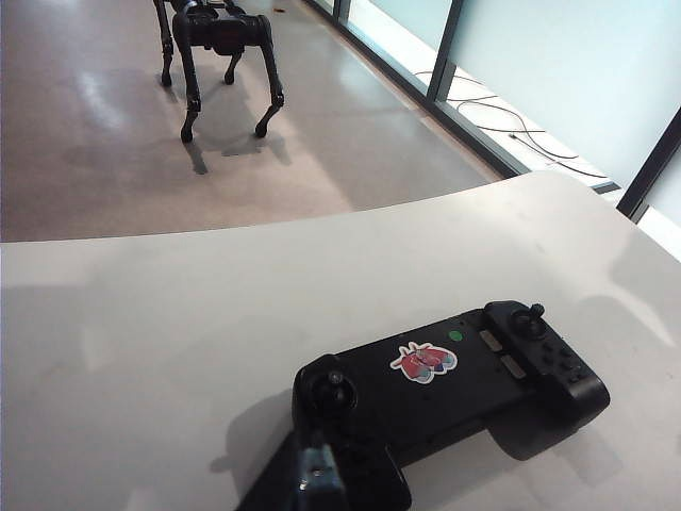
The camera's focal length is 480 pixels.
i need the depth for the spot at pixel [560, 112]
about 1.76 m
i need the depth for the spot at pixel [150, 319]
about 0.37 m
i need the depth for the spot at pixel [214, 174]
about 1.72 m
